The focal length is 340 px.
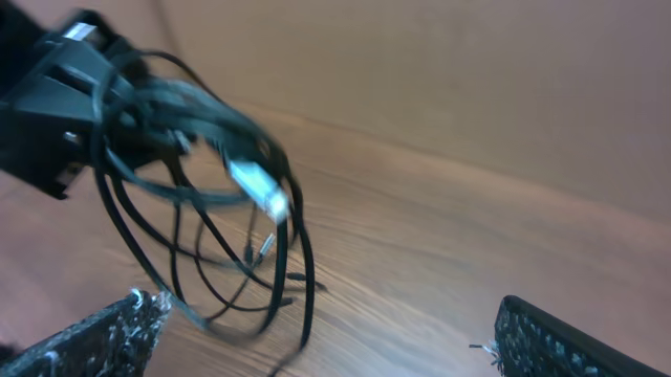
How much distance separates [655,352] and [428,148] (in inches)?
20.24

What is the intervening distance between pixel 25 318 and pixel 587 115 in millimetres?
1038

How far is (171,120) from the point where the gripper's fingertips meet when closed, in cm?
10.9

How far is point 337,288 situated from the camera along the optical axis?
580 millimetres

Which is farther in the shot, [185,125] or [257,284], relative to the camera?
[257,284]

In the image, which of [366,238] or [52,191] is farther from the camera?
[366,238]

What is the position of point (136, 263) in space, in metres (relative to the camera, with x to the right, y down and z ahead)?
(-0.378, 0.148, 0.652)

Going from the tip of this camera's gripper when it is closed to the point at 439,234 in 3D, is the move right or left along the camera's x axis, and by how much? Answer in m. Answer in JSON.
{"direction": "right", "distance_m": 0.202}

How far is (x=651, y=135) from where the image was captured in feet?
1.791

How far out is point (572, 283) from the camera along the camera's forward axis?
549 mm

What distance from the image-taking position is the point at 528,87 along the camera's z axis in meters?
0.600

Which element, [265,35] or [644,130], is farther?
[265,35]

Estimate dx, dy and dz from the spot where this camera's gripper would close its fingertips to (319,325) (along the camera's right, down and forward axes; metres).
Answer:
(-0.021, 0.184, 0.442)

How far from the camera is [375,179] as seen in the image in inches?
29.77

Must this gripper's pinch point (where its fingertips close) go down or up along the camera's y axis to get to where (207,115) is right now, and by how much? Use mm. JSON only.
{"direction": "up", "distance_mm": 64}

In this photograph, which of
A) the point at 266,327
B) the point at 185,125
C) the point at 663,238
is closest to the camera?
the point at 185,125

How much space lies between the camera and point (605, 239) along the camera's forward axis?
23.67 inches

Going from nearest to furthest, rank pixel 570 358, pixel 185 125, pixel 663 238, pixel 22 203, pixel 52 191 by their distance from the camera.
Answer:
pixel 570 358 < pixel 185 125 < pixel 52 191 < pixel 663 238 < pixel 22 203

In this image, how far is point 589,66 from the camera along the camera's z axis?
532 mm

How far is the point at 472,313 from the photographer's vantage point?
530 mm

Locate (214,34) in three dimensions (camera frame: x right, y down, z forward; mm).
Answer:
(-327, -424, 938)

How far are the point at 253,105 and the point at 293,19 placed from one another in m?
0.330

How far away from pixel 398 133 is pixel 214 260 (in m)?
0.501

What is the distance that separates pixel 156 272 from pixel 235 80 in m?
0.628

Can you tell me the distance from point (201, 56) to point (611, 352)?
1146mm

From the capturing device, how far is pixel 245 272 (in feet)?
2.013

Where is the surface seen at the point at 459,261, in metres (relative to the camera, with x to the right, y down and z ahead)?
(0.223, 0.131, 0.596)
